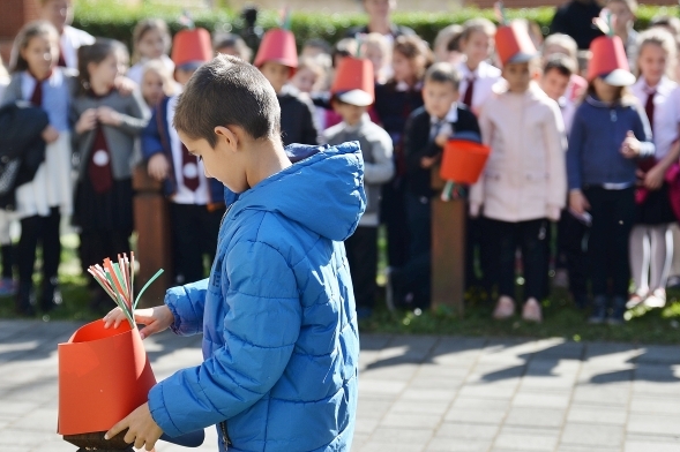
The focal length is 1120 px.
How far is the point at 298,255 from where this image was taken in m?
2.67

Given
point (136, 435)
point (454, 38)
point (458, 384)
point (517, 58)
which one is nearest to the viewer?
point (136, 435)

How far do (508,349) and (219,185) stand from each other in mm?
2257

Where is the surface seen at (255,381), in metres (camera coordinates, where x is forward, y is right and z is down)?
(2.61, -0.20, 0.36)

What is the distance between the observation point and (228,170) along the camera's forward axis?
2.73m

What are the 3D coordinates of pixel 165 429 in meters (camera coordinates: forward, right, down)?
(2.59, -0.41, 0.48)

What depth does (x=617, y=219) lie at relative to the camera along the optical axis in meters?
7.43

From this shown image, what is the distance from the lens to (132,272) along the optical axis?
2.75m

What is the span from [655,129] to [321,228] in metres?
5.58

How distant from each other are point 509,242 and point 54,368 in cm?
311

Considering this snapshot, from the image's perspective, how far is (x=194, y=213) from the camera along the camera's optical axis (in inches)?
309

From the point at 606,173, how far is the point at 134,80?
12.9ft

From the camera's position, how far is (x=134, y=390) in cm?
262

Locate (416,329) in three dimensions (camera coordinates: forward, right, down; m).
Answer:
(7.21, 0.49, 0.67)

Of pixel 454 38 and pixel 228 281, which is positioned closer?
pixel 228 281

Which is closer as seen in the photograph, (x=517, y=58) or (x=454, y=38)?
(x=517, y=58)

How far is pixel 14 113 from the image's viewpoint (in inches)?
297

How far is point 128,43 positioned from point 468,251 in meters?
19.0

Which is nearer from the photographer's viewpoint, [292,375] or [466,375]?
[292,375]

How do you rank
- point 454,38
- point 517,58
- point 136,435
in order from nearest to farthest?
point 136,435 < point 517,58 < point 454,38

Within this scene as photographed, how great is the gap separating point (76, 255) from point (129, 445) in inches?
304

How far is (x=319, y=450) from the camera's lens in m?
2.78

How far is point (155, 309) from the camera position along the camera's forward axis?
2.98m
